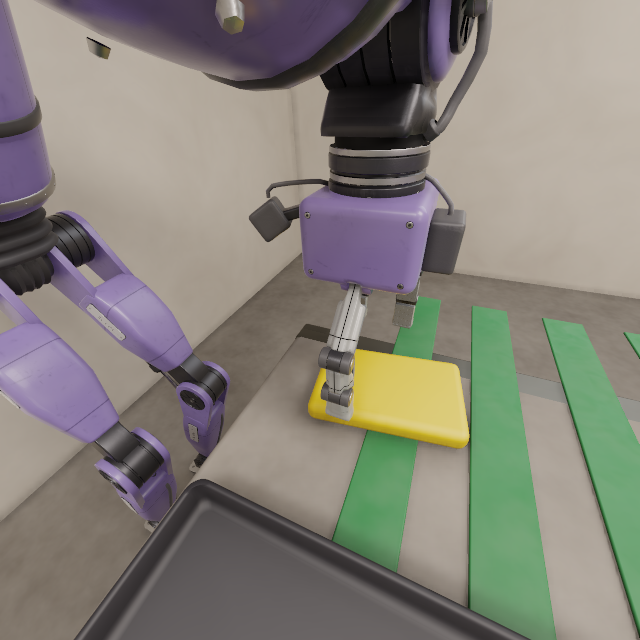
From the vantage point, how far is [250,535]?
0.197 meters

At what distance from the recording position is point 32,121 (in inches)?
15.01

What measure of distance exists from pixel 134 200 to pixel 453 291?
5.906ft

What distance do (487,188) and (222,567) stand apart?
212.2cm

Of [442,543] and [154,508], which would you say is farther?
[154,508]

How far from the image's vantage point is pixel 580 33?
4.224 ft

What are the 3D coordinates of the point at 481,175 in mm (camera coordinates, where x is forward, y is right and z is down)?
(1719, 965, -863)

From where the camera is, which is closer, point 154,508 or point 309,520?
point 309,520

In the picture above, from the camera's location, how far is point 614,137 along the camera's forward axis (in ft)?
4.671

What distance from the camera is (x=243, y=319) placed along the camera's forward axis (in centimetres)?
173.4

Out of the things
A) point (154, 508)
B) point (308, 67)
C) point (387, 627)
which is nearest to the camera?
point (308, 67)

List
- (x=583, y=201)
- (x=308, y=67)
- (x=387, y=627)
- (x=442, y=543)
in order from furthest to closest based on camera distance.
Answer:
(x=583, y=201) > (x=442, y=543) > (x=387, y=627) > (x=308, y=67)

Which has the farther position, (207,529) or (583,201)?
(583,201)

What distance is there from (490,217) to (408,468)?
2.035 m

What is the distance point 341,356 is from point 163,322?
56.7cm

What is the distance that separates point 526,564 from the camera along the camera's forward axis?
18.1 cm

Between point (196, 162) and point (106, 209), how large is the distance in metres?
0.484

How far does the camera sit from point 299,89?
183.6 cm

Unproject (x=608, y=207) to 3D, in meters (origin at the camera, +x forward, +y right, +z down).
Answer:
(1.578, 1.582, -0.617)

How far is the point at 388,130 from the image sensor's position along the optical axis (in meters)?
0.149

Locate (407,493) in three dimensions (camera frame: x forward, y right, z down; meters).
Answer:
(0.216, 0.066, 0.130)

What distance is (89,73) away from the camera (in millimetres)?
882

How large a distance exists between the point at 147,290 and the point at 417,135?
0.631 meters
